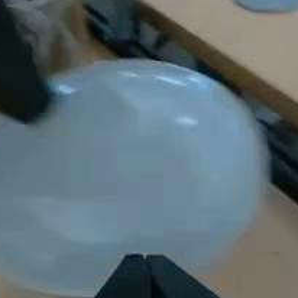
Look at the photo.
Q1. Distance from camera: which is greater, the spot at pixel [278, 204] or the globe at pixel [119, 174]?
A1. The spot at pixel [278, 204]

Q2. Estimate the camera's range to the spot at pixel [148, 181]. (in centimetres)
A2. 13.7 centimetres

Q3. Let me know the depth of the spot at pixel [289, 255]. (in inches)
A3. 12.1 inches

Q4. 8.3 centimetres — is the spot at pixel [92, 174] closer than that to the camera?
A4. No

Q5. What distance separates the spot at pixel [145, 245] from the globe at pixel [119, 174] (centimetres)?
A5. 2.3 centimetres

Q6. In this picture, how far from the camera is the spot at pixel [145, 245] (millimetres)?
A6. 128 millimetres

